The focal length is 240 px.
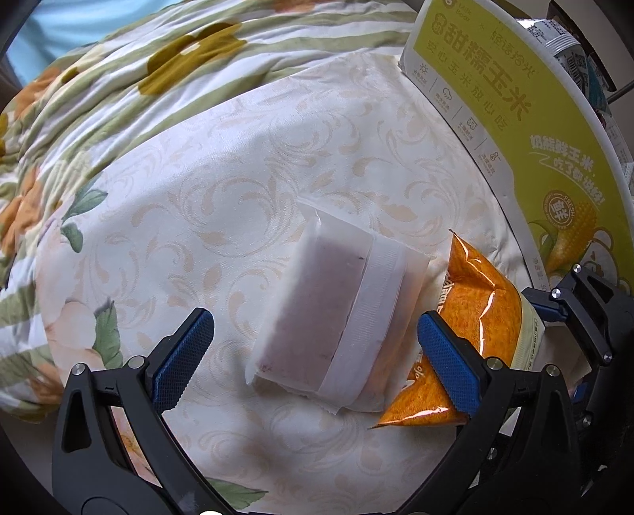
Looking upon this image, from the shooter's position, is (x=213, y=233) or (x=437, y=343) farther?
(x=213, y=233)

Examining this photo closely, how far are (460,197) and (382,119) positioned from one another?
0.278 ft

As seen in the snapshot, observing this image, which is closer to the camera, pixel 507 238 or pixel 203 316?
pixel 203 316

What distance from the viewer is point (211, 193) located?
0.466 feet

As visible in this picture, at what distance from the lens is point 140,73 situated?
368 millimetres

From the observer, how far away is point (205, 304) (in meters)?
0.127

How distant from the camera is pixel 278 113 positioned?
0.539ft

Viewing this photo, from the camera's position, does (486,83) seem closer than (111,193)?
Yes

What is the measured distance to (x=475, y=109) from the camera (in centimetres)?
14.3

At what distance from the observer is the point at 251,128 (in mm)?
159

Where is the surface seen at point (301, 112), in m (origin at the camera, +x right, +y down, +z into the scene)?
(-0.012, -0.099, 0.165)

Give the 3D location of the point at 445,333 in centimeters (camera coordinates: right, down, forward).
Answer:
(5.2, 3.7, 8.4)

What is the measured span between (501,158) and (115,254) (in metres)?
0.297

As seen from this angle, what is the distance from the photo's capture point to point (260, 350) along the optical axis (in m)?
0.104

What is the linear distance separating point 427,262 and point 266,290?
3.54 inches

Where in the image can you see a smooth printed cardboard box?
[514,119]

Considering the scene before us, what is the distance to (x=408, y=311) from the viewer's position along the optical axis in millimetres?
109

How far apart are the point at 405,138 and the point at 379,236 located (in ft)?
0.319
